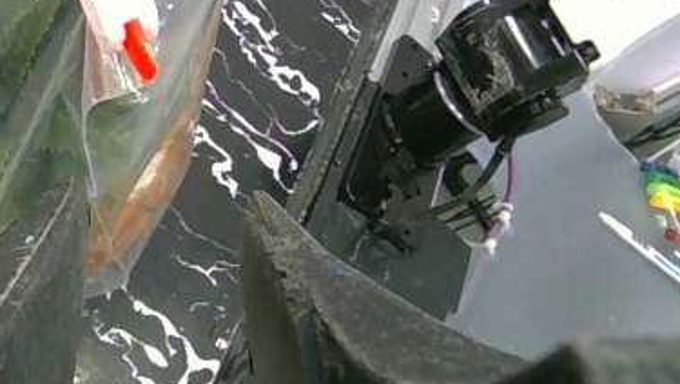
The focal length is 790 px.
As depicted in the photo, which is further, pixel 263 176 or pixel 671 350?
pixel 263 176

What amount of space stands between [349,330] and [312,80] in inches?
19.82

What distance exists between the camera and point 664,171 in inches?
33.88

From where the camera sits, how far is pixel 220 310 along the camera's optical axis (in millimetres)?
440

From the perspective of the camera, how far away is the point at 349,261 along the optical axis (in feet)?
1.722

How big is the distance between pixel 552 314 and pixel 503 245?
0.200 ft

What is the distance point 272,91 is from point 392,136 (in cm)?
9.6

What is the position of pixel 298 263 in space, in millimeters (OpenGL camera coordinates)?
(-6, -9, -106)

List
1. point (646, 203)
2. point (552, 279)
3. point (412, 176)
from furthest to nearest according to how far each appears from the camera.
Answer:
point (646, 203), point (552, 279), point (412, 176)

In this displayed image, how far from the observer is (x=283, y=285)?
0.327ft

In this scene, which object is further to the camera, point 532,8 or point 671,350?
point 532,8

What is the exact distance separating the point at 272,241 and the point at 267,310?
0.40 inches

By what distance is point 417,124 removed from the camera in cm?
57.6

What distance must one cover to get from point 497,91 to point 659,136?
40.0 centimetres

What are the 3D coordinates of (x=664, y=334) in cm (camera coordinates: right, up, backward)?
(26.3, -11.6, -74.0)

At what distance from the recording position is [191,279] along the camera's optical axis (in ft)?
1.427

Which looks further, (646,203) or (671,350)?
(646,203)

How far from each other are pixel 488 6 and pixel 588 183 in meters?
0.299

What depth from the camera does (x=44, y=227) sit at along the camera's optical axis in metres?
0.114

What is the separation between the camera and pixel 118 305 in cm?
39.7

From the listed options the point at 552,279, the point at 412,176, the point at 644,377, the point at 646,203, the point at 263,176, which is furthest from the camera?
the point at 646,203

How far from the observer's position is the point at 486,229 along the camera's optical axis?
63.4 centimetres

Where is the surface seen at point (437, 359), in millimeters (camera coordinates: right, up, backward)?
(8, -15, -77)
